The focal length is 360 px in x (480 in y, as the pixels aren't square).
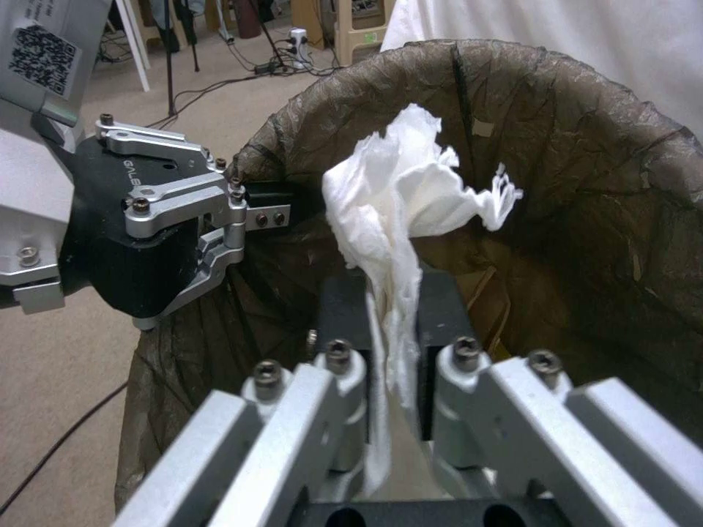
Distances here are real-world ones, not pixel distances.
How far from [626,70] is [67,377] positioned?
890mm

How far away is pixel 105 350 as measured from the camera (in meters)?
0.672

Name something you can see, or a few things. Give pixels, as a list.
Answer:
- crumpled white tissue (399,197)

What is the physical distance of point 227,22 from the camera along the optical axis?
2.238 m

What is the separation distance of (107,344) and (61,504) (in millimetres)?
242

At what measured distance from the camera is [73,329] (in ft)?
2.373

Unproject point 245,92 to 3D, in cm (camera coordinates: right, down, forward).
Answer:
(-48.8, -59.7, 163.9)

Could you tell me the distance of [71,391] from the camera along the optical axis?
2.031 ft

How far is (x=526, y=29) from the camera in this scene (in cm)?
44.7

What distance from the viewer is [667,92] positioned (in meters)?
0.322

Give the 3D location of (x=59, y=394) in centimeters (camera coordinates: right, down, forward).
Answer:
(-50.9, 16.8, 62.0)

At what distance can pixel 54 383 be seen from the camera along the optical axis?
63.6 centimetres

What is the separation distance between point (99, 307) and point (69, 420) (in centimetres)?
22.6

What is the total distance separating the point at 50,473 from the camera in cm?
52.6

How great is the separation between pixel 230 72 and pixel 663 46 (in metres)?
1.862
